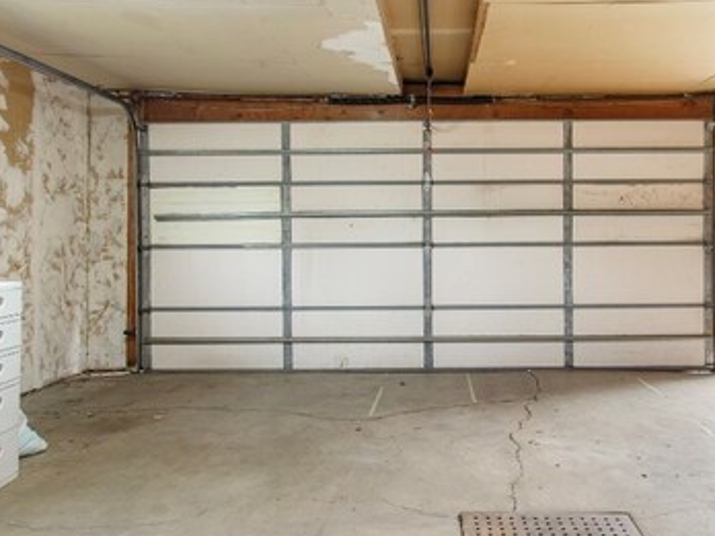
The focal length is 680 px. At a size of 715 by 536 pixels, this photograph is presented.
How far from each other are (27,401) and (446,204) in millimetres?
4031

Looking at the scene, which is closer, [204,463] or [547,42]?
[204,463]

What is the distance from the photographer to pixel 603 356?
6482 mm

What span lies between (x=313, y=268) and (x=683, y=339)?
3.77 metres

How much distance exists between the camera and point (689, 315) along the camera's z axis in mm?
6414

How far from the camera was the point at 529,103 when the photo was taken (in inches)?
262

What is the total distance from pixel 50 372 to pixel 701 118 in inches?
258

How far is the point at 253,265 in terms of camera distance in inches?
272

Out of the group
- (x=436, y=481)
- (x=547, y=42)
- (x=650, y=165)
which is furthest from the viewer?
(x=650, y=165)

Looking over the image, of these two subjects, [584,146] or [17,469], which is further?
[584,146]

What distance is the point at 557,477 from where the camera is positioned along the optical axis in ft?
11.1

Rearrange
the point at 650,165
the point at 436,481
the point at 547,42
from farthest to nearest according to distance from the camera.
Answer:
the point at 650,165
the point at 547,42
the point at 436,481

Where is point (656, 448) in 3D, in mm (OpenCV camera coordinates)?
(1790, 1081, 3804)

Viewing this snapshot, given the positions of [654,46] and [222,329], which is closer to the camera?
[654,46]

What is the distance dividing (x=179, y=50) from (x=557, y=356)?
169 inches

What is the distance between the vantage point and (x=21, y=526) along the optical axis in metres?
3.06

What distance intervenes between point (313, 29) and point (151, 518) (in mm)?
3251

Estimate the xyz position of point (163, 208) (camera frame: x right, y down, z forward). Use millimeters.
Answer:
(-1880, -569, 7015)

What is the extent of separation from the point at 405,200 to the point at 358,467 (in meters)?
3.61

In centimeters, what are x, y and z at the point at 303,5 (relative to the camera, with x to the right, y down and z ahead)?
(-30, -157, 425)

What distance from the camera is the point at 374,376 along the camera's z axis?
6.45 m

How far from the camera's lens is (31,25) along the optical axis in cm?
483

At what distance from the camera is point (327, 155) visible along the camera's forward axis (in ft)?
22.6
